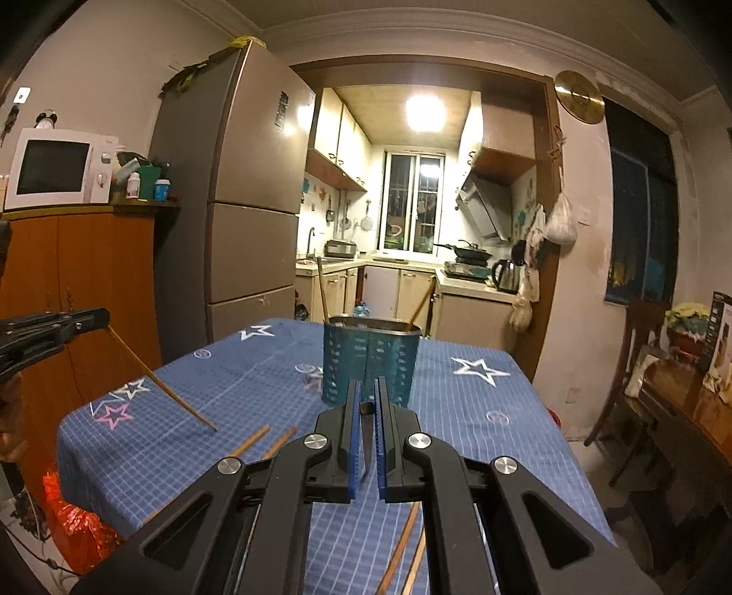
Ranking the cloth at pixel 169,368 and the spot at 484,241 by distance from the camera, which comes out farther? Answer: the spot at 484,241
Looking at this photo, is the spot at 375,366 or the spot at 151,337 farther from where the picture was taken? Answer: the spot at 151,337
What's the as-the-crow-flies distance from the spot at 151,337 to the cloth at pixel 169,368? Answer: 542 mm
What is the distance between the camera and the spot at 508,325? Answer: 1545 mm
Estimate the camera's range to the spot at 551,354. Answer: 1246 mm
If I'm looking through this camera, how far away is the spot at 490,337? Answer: 1593 mm
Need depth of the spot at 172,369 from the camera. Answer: 478 mm
